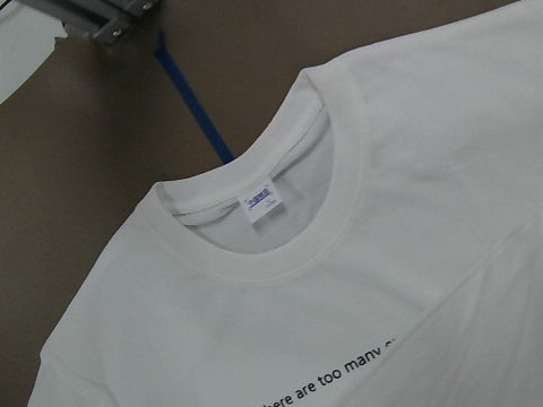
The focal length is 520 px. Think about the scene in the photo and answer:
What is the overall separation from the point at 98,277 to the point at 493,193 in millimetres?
316

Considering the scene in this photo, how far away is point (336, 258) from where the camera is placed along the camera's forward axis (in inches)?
14.65

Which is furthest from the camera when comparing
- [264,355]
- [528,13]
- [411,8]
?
[264,355]

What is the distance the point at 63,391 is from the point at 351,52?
1.227 feet

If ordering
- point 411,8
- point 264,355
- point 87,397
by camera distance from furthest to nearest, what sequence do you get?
point 87,397 → point 264,355 → point 411,8

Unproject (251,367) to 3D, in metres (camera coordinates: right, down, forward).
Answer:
(-0.015, 0.127, 0.398)

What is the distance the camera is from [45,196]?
0.459m

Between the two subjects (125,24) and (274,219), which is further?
(125,24)

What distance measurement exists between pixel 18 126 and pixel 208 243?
0.209 meters

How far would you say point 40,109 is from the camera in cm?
45.8

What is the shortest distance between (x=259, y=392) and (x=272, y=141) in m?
0.192

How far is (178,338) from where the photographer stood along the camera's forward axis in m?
0.417

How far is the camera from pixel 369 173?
0.368m

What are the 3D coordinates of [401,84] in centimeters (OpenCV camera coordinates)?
(8.9, -8.2, 36.3)

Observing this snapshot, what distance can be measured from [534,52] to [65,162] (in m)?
0.369

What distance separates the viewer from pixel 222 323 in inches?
15.90

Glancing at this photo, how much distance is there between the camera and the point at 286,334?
38.8 cm

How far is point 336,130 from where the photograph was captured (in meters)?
0.378

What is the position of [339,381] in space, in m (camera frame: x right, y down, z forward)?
(0.050, 0.131, 0.379)

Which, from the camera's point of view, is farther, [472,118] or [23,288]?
[23,288]

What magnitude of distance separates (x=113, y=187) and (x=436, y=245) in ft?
0.855

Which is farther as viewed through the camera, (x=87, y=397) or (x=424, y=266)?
(x=87, y=397)

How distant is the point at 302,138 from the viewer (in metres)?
0.387
